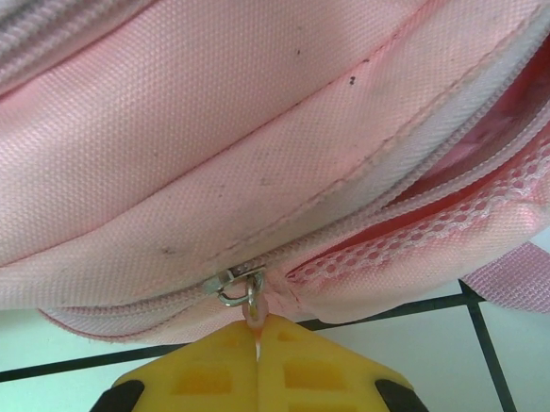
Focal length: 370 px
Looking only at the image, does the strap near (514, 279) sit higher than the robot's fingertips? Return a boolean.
True
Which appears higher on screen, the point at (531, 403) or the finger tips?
The finger tips
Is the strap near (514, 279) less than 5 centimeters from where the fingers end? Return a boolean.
False
